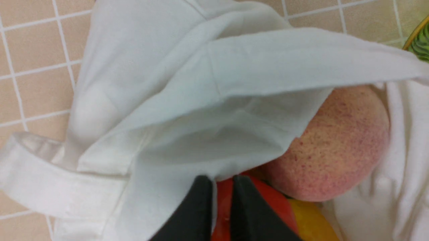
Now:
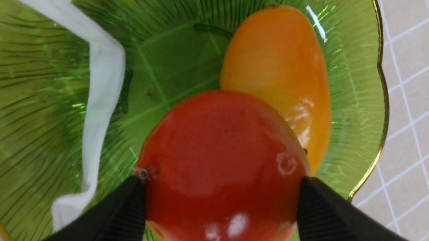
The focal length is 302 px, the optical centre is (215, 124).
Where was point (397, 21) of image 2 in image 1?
out of view
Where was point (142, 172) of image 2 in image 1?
moved
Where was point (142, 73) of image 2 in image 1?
out of view
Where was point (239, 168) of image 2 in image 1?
out of view
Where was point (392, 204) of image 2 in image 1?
out of view
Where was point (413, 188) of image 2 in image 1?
out of view
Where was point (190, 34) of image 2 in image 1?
out of view
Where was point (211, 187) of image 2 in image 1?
out of view
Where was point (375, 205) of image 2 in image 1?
out of view
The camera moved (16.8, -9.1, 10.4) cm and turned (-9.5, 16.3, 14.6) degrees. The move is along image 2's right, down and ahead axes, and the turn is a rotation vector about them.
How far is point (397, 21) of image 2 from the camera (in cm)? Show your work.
In image 1: out of view, so can't triangulate
Estimated depth ≈ 26.2 cm
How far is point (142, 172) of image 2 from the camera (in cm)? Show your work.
In image 1: it moved, so can't triangulate
Estimated depth ≈ 11.2 cm
